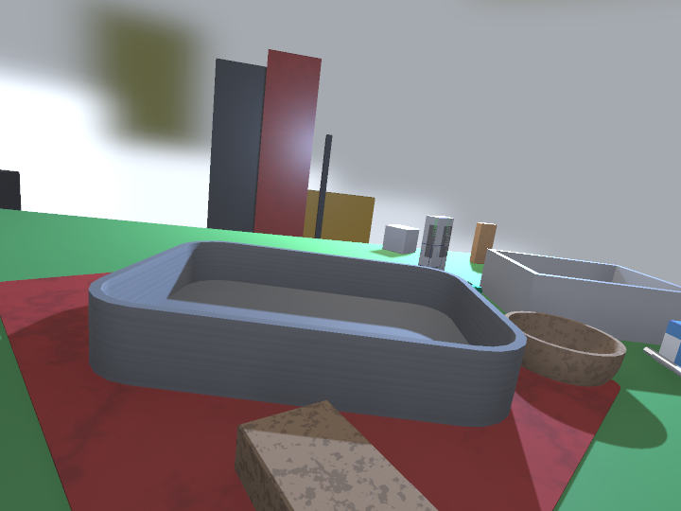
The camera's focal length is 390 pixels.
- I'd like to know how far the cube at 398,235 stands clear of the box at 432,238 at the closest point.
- Approximately 8.6 centimetres.
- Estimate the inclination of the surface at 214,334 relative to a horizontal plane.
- Approximately 90 degrees.
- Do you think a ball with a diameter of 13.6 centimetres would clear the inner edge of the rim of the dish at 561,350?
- No.
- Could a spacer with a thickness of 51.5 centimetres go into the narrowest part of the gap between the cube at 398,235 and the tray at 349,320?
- No.
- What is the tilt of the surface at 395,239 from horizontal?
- Approximately 90 degrees.
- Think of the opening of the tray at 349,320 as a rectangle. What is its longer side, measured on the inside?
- Approximately 22.2 centimetres.
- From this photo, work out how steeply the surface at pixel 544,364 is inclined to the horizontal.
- Approximately 76 degrees.
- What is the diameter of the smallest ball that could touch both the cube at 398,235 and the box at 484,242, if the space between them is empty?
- Approximately 8.6 centimetres.
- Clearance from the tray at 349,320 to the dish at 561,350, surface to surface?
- Approximately 1.9 centimetres.
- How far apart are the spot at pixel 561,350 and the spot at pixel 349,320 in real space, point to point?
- Approximately 13.9 centimetres.
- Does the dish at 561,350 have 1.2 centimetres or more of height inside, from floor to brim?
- Yes.
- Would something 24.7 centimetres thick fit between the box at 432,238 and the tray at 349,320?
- No.
